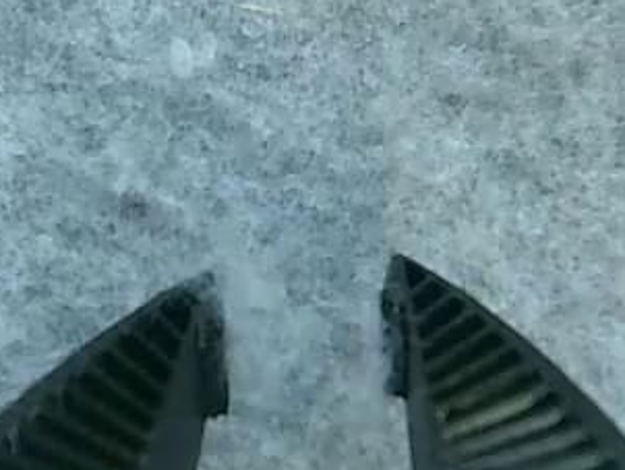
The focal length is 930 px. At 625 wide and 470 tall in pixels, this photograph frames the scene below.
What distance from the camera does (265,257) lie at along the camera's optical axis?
13.1 centimetres

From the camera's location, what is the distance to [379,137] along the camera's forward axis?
13.1 centimetres

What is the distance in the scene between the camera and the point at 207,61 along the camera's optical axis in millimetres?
131

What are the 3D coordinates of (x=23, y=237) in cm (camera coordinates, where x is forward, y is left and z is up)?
(13.2, 4.1, 0.0)

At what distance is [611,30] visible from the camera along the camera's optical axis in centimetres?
13.0

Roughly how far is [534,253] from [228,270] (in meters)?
0.043

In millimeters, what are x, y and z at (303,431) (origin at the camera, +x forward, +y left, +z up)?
(132, 1, -27)

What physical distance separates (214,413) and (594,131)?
0.214ft

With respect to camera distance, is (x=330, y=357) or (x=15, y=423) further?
(x=330, y=357)

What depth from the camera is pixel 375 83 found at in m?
0.131

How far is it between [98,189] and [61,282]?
14 mm

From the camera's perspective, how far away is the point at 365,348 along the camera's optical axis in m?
0.132

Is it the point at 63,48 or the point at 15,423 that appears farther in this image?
the point at 63,48

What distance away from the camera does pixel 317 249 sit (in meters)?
0.131

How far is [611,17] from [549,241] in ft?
0.106

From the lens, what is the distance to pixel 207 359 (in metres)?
0.122

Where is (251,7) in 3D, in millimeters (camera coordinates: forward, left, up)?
(130, 9, 32)

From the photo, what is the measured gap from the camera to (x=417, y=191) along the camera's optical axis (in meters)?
0.131

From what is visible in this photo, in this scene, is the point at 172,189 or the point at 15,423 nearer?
the point at 15,423
